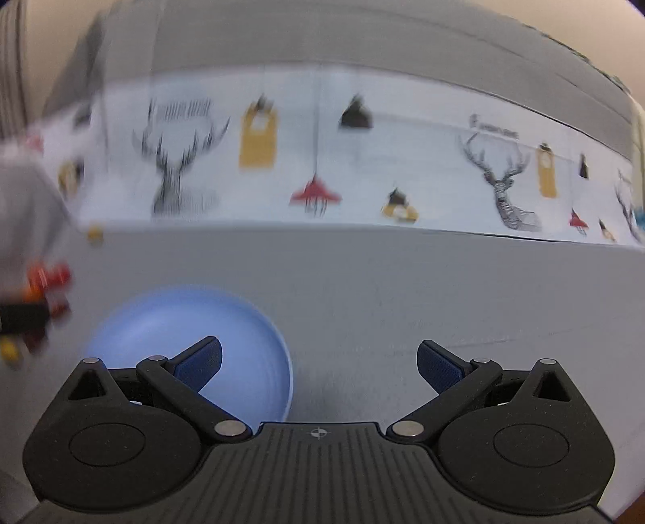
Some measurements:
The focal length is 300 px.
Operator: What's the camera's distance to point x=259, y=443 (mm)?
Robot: Maybe 52 mm.
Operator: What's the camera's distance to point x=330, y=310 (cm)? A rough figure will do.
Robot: It's about 33 cm away.
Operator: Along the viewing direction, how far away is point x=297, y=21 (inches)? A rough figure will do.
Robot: Roughly 17 in.
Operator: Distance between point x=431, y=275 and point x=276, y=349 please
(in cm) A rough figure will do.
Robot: About 22 cm, straight-line.
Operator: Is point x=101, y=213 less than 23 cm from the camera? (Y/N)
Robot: N
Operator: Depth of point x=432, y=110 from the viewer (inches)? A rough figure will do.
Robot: 20 in.
